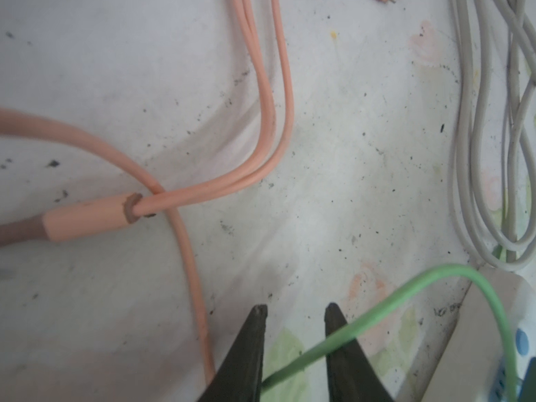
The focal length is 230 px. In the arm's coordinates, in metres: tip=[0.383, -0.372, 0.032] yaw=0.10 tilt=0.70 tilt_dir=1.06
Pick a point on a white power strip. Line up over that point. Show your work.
White power strip: pixel (469, 375)
Where the gripper would land: (277, 305)
Gap right in the image ≈ 0.116 m
Gap up in the image ≈ -0.052 m
Image right, in the arm's axes = (cos(yaw), sin(yaw)) = (cos(0.10), sin(0.10)) = (0.995, 0.100)
Image up, in the arm's axes = (-sin(yaw), cos(yaw)) = (-0.100, 0.995)
Move = gap right × image right + gap up × image up = 0.116 × (0.995, 0.100) + (-0.052) × (-0.100, 0.995) = (0.121, -0.040) m
Target = tip + move = (0.383, -0.372) + (0.121, -0.040) = (0.504, -0.412) m
Distance to move = √(0.121² + (-0.040)²) = 0.127 m
Lined up to begin with (within 0.02 m)? 0.127 ≥ 0.02, so no
